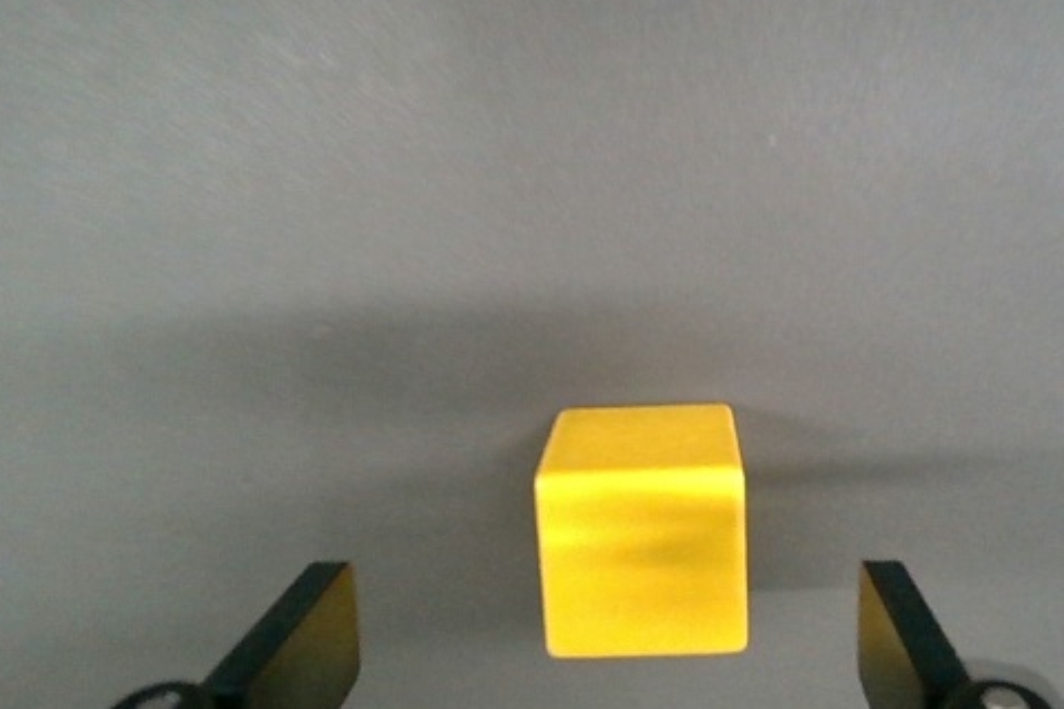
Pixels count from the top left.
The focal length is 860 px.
What's the range from the camera to the small bright yellow cube located at (637, 486)? Round it. 0.21m.
How wide is the small bright yellow cube located at (637, 486) where the fingers would close on it? Round it. 0.05m.
